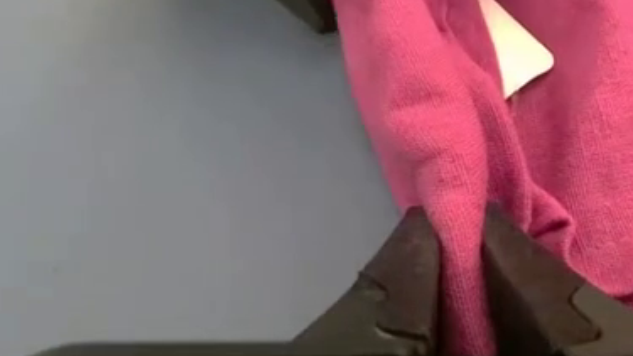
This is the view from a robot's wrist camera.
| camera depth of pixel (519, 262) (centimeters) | 7.7 |
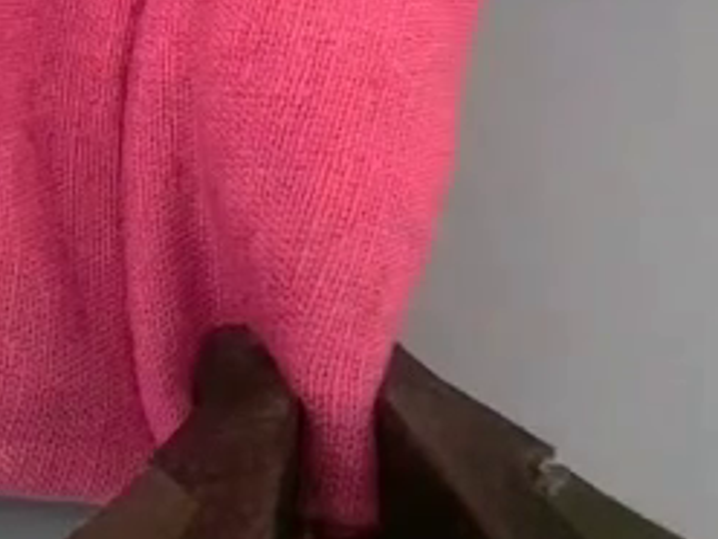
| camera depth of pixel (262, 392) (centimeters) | 8.9 |
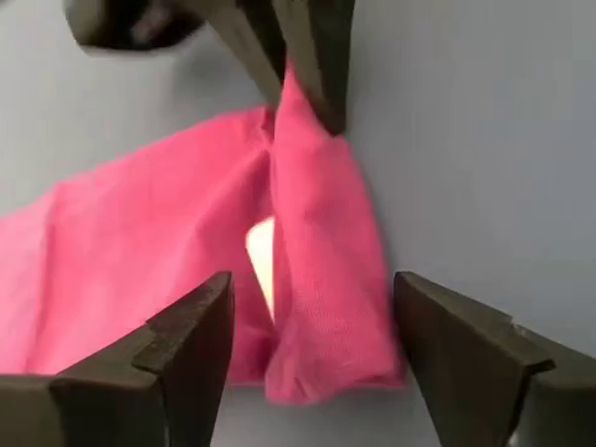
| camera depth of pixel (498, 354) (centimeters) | 6.5 |
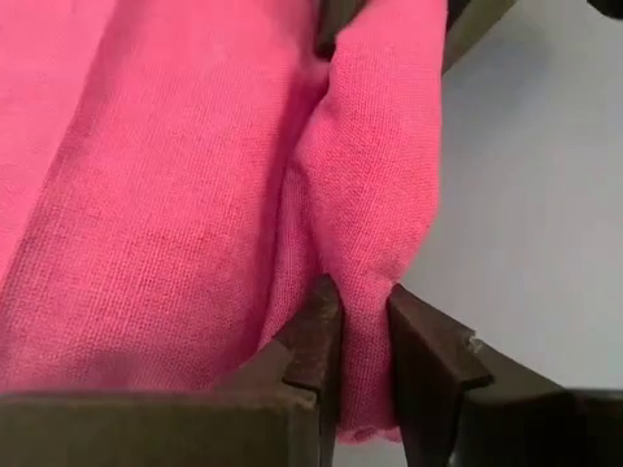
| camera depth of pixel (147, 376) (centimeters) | 9.9 |
